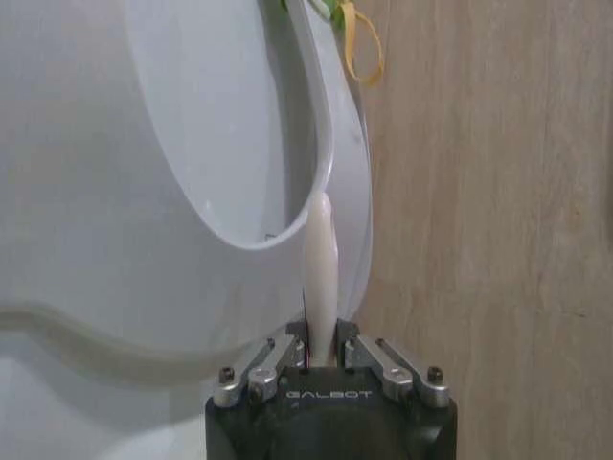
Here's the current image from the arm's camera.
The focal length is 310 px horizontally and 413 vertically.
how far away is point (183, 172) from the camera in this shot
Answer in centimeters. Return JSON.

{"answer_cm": 25.9}

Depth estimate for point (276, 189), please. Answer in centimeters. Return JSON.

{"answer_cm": 33.2}

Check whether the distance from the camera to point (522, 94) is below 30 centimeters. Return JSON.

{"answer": false}

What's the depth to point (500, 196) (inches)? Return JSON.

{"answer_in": 21.5}

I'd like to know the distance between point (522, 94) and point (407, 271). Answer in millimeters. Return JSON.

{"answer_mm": 313}

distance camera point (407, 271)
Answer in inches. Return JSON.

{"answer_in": 24.3}

